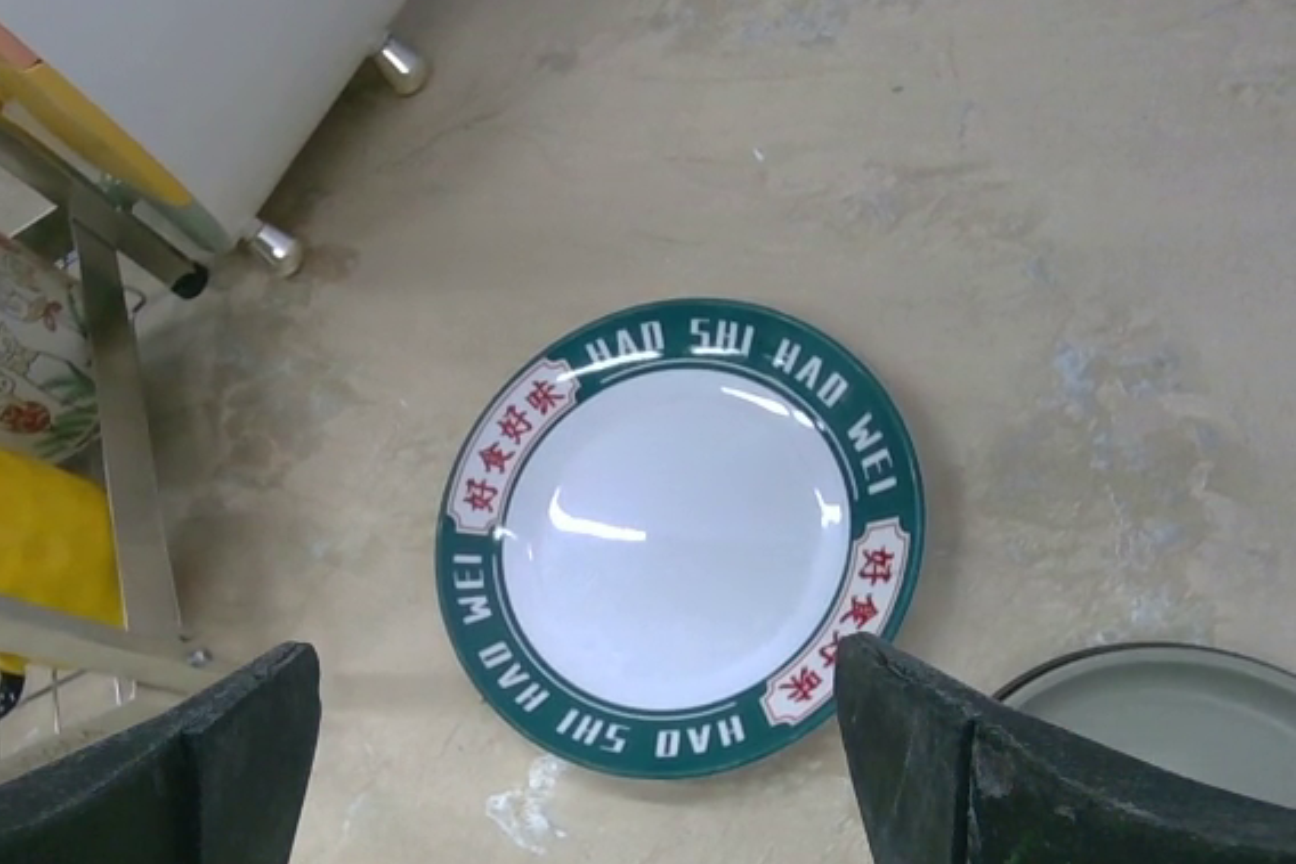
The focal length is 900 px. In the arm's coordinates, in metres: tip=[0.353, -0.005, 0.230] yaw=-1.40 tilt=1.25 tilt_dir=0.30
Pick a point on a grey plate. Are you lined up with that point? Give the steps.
Grey plate: pixel (1208, 714)
Spot straight below the gripper: (781, 766)
Error right in the image ≈ 0.139 m
Error up in the image ≈ 0.010 m
Image right, in the arm's axes = (cos(yaw), sin(yaw)) = (cos(-1.40), sin(-1.40)) = (0.170, -0.985)
Image up, in the arm's axes = (-sin(yaw), cos(yaw)) = (0.985, 0.170)
Move = error right · image right + error up · image up = 0.139 · (0.170, -0.985) + 0.010 · (0.985, 0.170) = (0.033, -0.135) m
Target = tip + move = (0.353, -0.005) + (0.033, -0.135) = (0.386, -0.140) m
Length of the move = √(0.033² + (-0.135)²) = 0.139 m
Lined up (within 0.02 m)? 0.139 ≥ 0.02, so no
